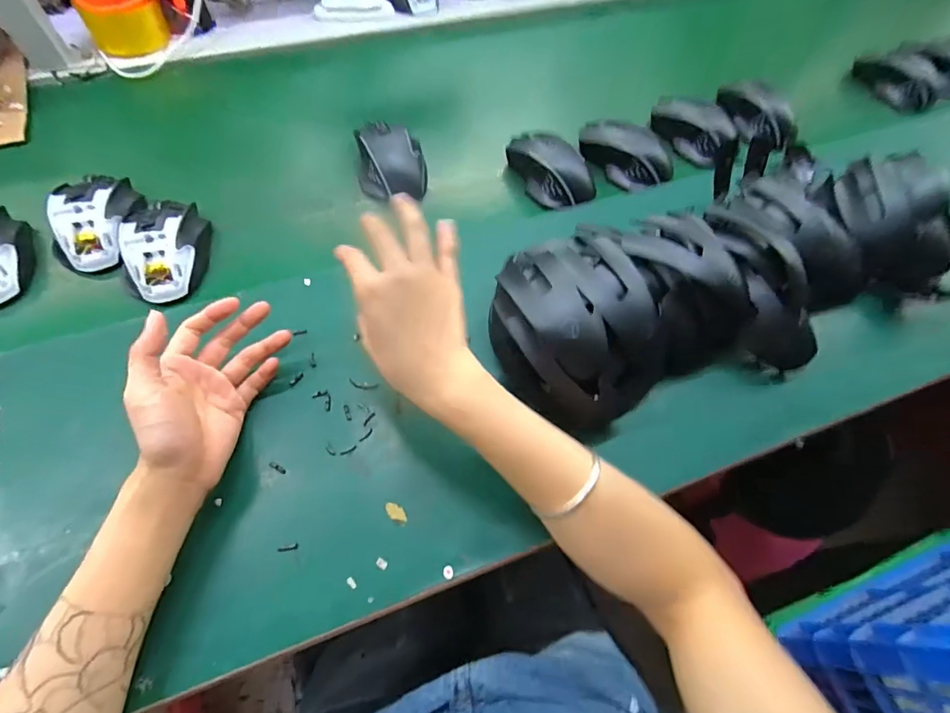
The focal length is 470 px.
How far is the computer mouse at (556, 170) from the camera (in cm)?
52.7
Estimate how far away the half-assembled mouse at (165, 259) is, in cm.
44.5
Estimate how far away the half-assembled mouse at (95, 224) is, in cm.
45.9
